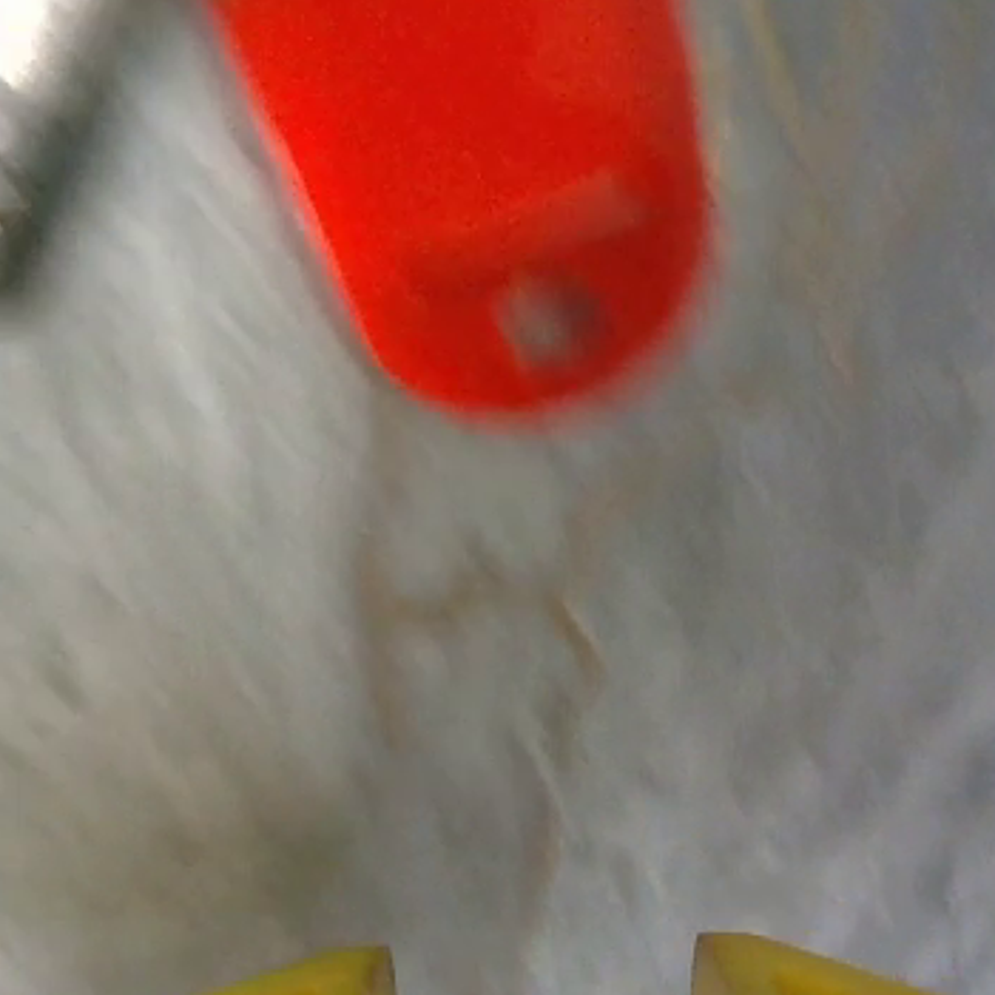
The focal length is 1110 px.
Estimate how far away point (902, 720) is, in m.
0.11
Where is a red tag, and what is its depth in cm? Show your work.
Position in the image: (464, 61)
Edges: (293, 179), (693, 104)
Span in the image = sqrt((693 - 293)**2 + (179 - 104)**2) = 407 px
Physical span ~ 2.3 cm
Depth = focal length * physical span / span in the image = 1110 * 2.3 / 407 = 6.3 cm
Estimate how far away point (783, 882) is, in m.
0.12
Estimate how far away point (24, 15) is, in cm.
5.0
